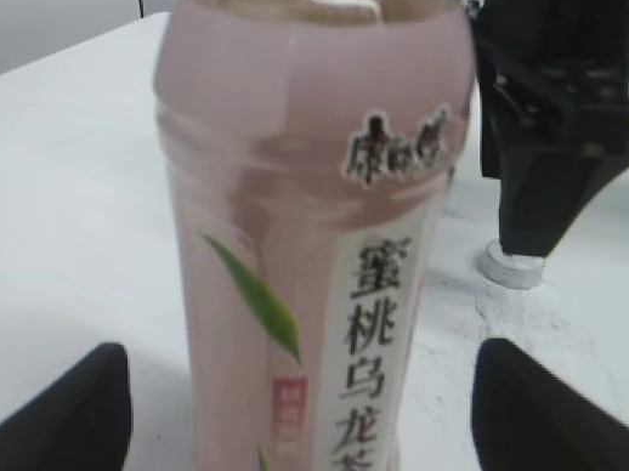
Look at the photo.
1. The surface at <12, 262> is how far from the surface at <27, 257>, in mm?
Roughly 6 millimeters in a straight line.
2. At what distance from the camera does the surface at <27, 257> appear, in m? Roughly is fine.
0.27 meters, roughly.
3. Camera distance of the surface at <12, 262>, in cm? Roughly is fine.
Somewhere near 26 centimeters.
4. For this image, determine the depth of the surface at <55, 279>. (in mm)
Estimated at 257 millimeters.
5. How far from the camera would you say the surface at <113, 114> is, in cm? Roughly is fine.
39 centimeters from the camera.
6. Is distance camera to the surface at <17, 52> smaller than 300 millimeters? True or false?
false
